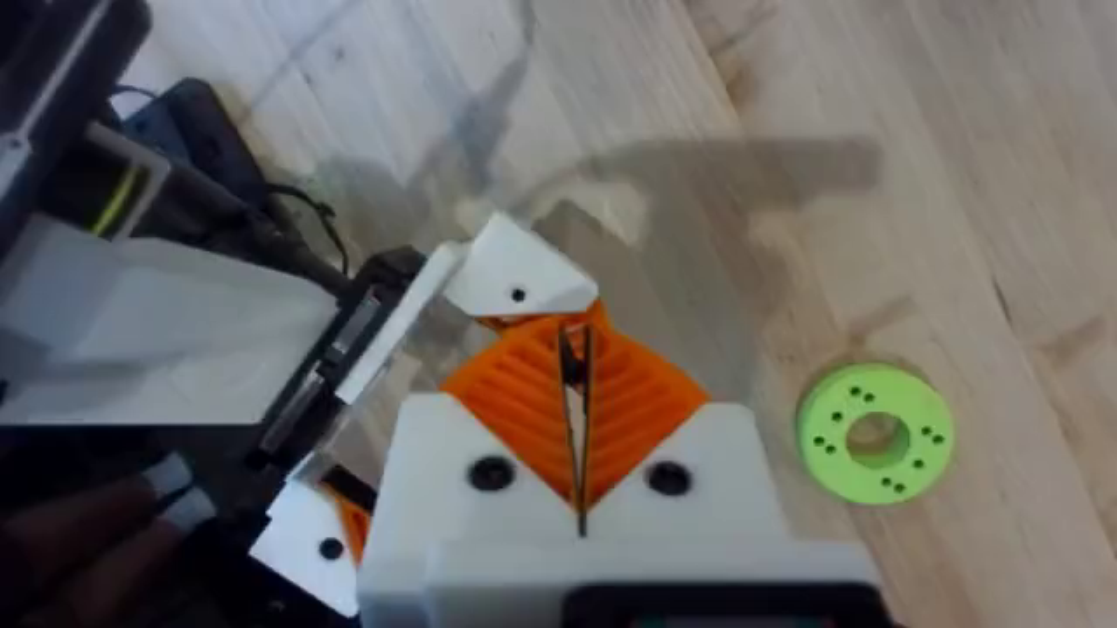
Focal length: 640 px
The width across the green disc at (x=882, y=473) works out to 90 mm.
